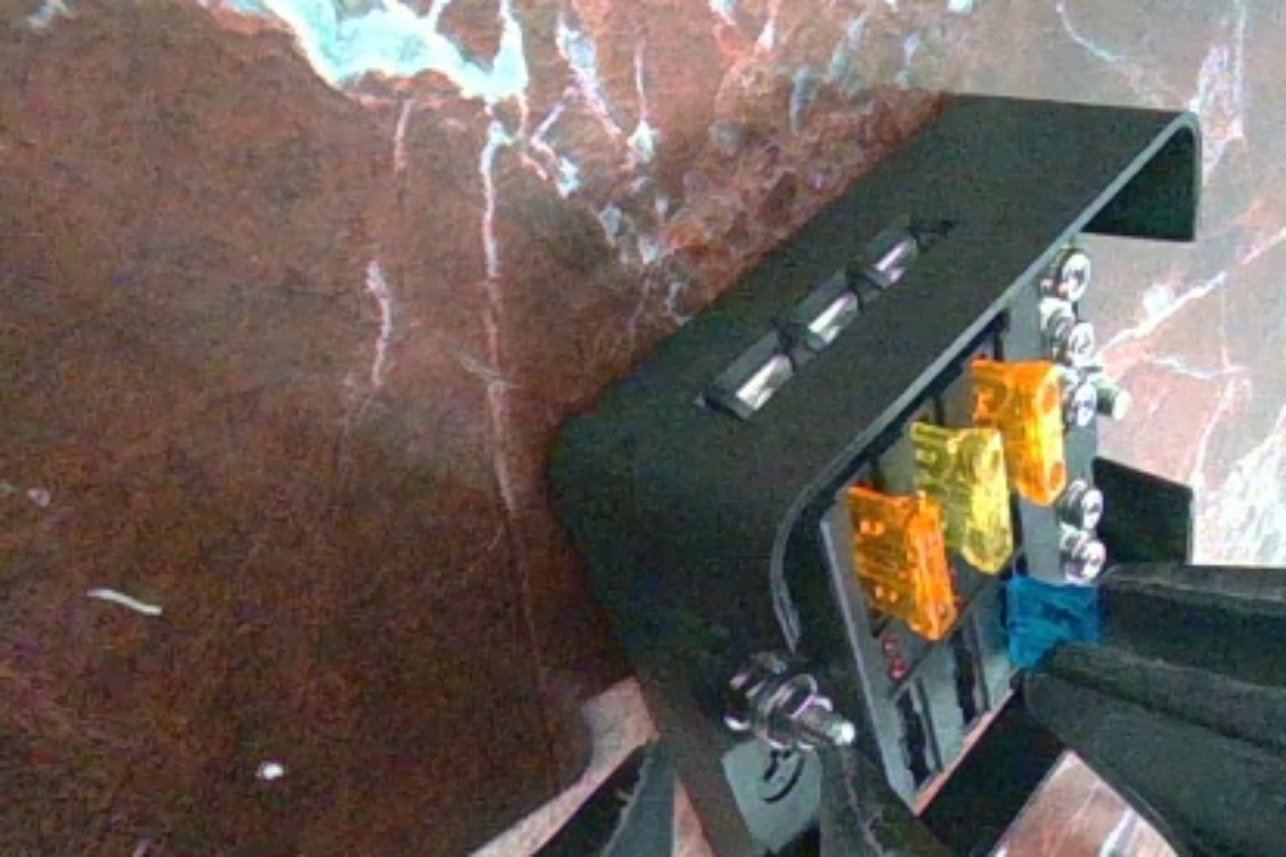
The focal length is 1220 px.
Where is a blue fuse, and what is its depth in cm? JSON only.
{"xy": [1057, 613], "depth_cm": 16.7}
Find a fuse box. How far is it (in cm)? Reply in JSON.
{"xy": [747, 451], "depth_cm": 11.7}
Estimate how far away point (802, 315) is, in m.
0.132
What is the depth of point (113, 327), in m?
0.091
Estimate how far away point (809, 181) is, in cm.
14.6
